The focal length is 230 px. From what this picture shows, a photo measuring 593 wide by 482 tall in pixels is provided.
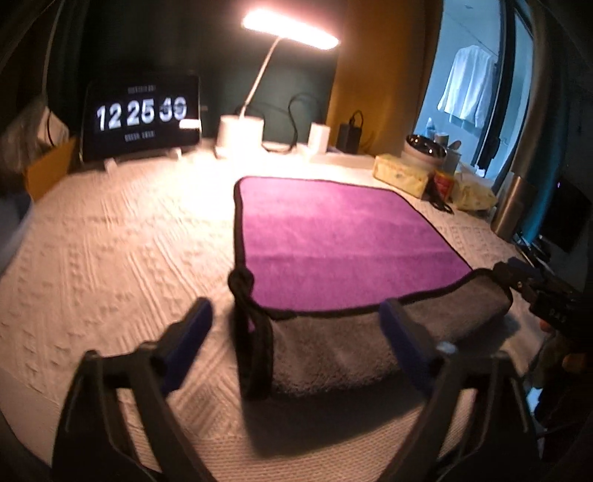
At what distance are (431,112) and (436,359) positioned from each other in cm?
251.3

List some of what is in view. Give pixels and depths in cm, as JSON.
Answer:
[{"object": "lit desk lamp", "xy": [241, 130], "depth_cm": 39.9}, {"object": "tablet clock", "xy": [141, 115], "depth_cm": 30.8}, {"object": "purple towel", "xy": [334, 237], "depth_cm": 24.5}]

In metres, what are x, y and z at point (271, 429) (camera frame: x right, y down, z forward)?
(-0.013, 0.103, 0.092)

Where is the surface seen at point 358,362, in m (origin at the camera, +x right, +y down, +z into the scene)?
(0.037, 0.072, 0.116)

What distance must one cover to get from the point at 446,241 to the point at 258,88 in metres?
0.460

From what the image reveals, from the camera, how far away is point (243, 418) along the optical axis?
95mm

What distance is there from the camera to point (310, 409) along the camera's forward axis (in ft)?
0.342

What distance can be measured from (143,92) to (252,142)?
0.849 feet

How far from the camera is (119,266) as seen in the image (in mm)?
154

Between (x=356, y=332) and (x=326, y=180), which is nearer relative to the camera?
(x=356, y=332)

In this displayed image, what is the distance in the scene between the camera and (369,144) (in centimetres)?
54.7

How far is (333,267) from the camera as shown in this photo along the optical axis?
0.205 m

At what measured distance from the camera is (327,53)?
0.380 m

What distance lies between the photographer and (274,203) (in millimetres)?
283

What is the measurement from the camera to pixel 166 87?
12.75 inches

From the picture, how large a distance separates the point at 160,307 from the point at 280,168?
325mm

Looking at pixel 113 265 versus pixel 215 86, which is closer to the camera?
pixel 113 265

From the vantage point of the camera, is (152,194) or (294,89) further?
(294,89)
